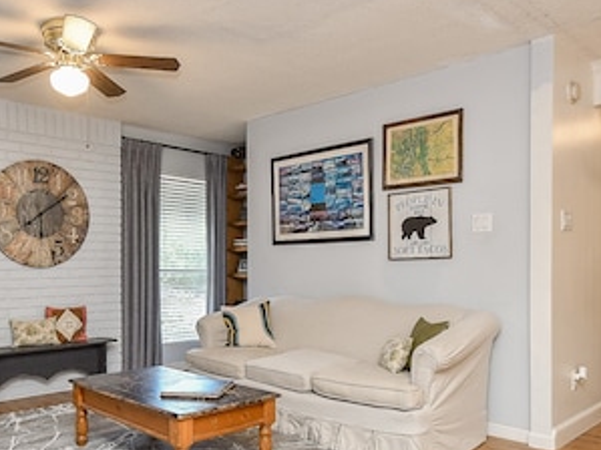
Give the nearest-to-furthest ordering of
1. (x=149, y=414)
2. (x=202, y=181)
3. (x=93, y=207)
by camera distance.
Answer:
(x=149, y=414)
(x=93, y=207)
(x=202, y=181)

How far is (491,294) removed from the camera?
410 centimetres

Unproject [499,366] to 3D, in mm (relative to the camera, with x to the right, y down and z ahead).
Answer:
(1304, 950, 4017)

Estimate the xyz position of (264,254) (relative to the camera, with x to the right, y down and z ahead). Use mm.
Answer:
(-365, 289, 5677)

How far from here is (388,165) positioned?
4.67 meters

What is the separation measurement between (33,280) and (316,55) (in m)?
3.12

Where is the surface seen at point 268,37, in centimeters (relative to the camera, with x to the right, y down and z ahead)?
(-21, -114, 371)

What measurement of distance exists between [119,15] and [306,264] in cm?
272

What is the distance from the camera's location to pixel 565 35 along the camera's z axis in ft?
12.6

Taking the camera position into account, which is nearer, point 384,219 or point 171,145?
point 384,219

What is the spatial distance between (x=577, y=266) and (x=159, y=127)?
4.03 meters

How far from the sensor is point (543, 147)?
3845mm

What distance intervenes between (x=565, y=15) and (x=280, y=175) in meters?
2.70

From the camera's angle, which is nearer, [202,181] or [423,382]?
[423,382]

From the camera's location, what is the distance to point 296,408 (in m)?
3.83

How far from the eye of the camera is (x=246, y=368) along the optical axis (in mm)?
4168

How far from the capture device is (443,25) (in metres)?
3.62

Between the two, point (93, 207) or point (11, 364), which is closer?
point (11, 364)

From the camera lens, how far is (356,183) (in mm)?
4885

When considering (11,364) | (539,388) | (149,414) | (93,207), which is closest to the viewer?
(149,414)

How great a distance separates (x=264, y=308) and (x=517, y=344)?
2036mm

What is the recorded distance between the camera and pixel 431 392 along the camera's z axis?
3.35 metres

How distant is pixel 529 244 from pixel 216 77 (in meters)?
2.48
